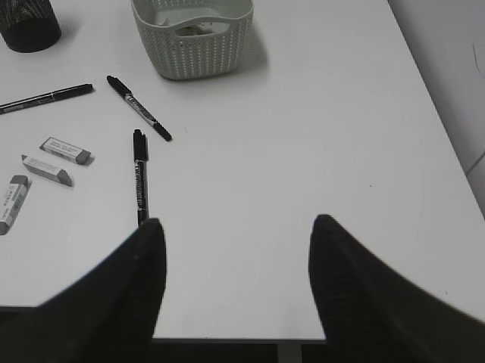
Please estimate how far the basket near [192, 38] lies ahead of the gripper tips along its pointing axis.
around 37.6 centimetres
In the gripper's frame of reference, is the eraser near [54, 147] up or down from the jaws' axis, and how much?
down 8.2 centimetres
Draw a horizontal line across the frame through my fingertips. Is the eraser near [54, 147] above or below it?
above
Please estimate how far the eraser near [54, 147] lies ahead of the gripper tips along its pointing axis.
around 30.2 centimetres
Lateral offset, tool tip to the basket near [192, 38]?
left 5.0 centimetres
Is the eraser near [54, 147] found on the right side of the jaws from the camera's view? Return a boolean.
false
